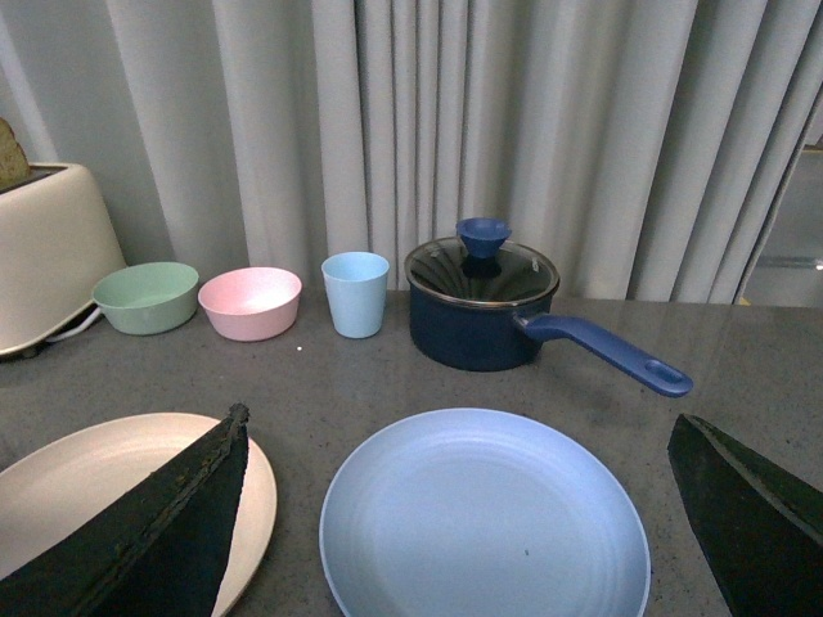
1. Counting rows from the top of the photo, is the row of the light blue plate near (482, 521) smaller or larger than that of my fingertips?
larger
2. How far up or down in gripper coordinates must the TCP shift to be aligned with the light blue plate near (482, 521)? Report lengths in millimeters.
down 256
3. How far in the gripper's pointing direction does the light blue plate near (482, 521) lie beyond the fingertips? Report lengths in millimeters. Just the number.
178
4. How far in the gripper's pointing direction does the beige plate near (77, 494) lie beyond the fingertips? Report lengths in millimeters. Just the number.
192
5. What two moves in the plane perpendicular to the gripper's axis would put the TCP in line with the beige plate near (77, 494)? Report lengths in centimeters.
left 26.6 / down 24.6
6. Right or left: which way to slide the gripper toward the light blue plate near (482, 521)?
right
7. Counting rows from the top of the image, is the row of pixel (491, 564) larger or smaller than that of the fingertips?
larger
